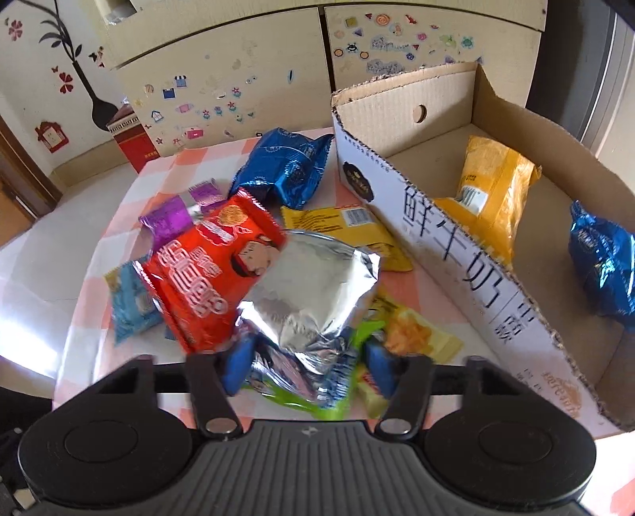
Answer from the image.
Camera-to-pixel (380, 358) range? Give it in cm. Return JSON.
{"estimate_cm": 10.4}

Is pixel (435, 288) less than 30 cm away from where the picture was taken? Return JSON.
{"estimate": true}

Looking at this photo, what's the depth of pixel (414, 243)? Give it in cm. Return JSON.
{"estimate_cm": 19.6}

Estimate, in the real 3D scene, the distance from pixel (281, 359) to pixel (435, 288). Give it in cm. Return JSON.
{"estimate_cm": 12.4}

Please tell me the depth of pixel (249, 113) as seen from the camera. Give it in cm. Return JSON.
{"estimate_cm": 32.8}

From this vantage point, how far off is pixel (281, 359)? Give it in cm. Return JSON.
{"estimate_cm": 12.5}

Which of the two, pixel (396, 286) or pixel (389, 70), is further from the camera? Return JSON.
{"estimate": "pixel (389, 70)"}

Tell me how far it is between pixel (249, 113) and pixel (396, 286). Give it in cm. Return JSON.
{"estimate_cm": 28.0}

